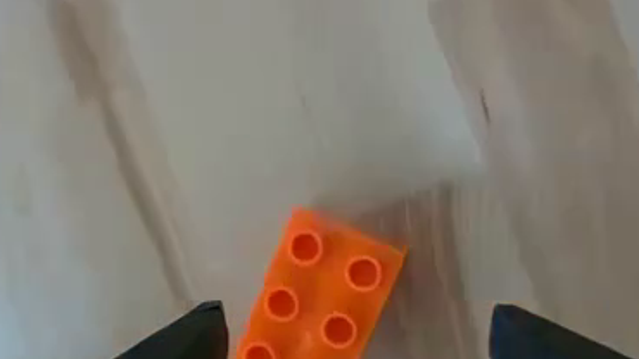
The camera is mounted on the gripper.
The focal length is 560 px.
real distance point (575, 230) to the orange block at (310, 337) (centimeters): 7.7
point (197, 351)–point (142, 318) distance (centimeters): 10.0
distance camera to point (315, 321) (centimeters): 14.0
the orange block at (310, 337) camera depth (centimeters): 14.0
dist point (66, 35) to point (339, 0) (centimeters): 8.8
